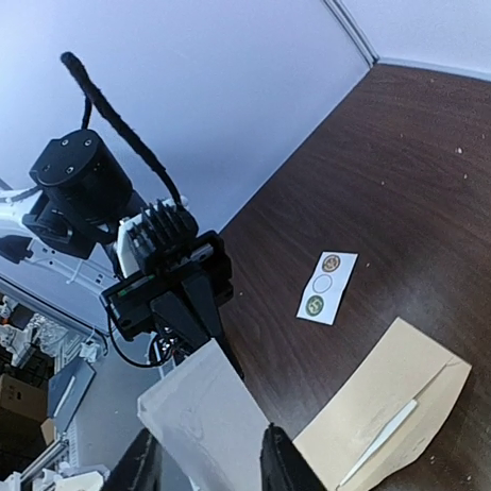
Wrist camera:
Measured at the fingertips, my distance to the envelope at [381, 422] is 0.352 metres.
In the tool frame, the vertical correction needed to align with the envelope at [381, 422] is 0.229 metres down.
